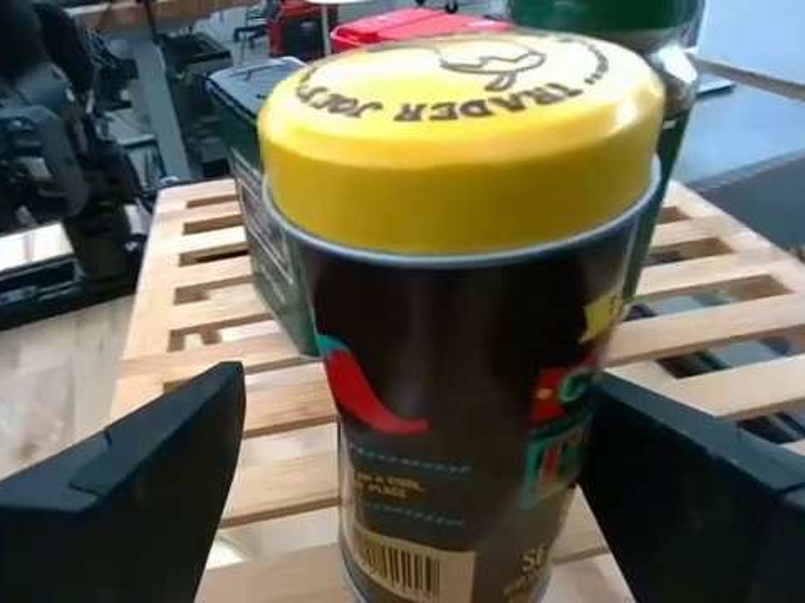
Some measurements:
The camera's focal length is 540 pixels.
Relative to the jaws and in their own frame, the yellow-lidded jar at (463, 319) is 0.3cm to the right, 3.2cm up and 3.8cm back.
